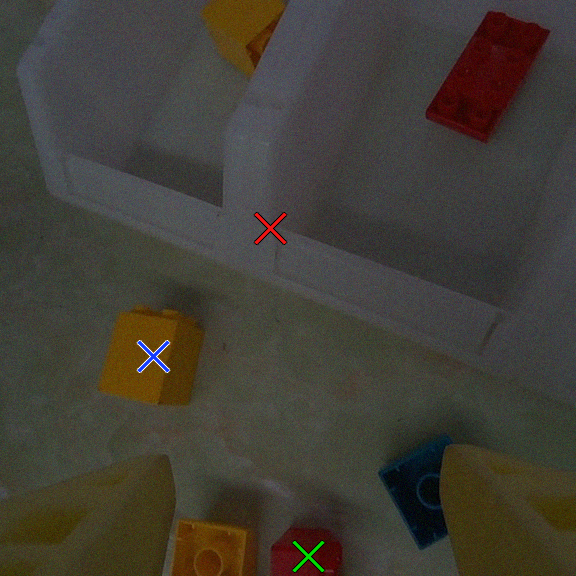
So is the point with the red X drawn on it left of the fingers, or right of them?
Easy: left.
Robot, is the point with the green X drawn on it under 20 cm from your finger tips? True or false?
true
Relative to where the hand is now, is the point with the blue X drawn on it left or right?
I'd say left.
